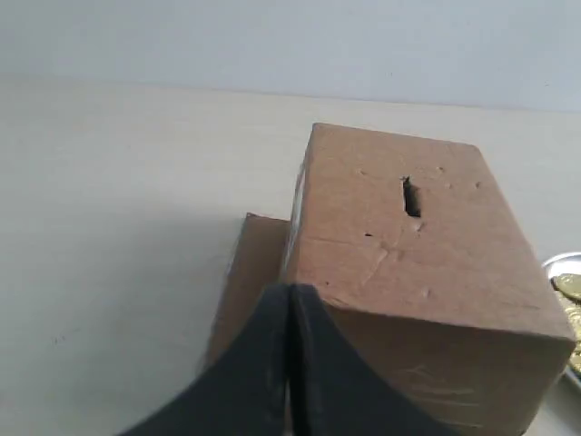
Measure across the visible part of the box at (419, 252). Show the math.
True size ≈ 20.7 cm
Edges: (310, 143), (550, 383)
Apparent size = √((550 − 310)² + (383 − 143)²) = 339 px
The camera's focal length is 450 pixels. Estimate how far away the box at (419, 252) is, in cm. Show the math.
Depth = focal length × true size / apparent size = 450 × 20.7 / 339 = 27.5 cm
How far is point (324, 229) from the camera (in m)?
0.25
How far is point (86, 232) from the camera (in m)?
0.39
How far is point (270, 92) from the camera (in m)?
0.67
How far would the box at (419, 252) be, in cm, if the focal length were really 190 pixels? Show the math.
Depth = focal length × true size / apparent size = 190 × 20.7 / 339 = 11.6 cm
